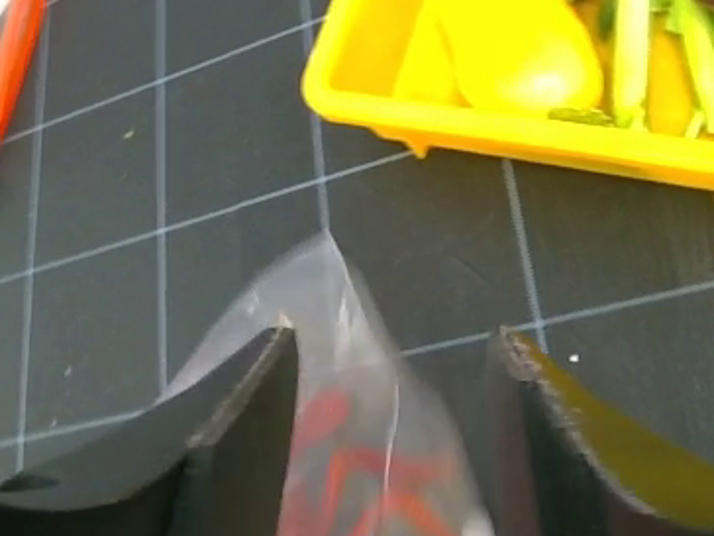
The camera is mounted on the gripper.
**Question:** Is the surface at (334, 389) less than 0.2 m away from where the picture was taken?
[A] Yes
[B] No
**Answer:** [B]

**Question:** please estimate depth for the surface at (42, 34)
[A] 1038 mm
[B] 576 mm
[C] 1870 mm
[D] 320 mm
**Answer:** [B]

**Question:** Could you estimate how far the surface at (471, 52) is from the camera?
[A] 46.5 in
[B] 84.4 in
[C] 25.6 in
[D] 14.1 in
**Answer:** [D]

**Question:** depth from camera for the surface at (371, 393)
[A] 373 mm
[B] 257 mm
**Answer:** [A]

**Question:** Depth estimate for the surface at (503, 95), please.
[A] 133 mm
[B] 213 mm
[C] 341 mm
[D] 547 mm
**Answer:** [C]

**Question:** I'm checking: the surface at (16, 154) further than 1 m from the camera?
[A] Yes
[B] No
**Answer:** [B]

